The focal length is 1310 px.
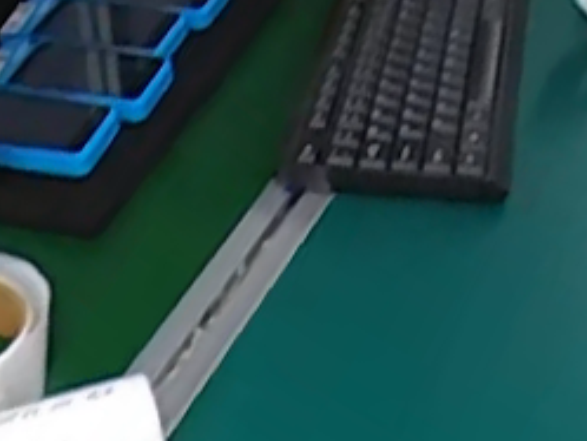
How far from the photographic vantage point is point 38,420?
23.04 inches

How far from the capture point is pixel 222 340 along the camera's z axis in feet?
2.196

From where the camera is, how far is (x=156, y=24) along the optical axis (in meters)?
0.923

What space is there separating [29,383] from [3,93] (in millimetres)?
273

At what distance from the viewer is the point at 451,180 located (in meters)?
0.758

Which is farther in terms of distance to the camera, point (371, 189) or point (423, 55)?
point (423, 55)

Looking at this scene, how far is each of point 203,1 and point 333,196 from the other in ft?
0.778

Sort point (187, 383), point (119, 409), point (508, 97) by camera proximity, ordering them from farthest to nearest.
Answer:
point (508, 97) > point (187, 383) > point (119, 409)

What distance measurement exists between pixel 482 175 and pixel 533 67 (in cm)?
19.1

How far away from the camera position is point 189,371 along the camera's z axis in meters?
0.654

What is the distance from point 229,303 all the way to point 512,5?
0.359m

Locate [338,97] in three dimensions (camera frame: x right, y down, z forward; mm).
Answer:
(28, -77, 828)

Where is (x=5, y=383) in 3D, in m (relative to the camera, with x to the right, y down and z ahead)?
(-0.137, 0.077, 0.629)

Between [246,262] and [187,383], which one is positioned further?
[246,262]

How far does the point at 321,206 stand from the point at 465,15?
23.2cm

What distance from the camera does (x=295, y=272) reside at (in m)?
0.792

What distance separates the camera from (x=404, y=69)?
0.860 meters

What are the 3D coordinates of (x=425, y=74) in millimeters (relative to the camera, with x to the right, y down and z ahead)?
(87, -96, 857)

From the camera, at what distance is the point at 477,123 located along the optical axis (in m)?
0.795

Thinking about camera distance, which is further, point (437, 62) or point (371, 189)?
point (437, 62)

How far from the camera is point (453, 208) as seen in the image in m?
0.766

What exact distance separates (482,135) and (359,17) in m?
0.182

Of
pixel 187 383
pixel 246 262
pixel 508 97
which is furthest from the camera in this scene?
pixel 508 97
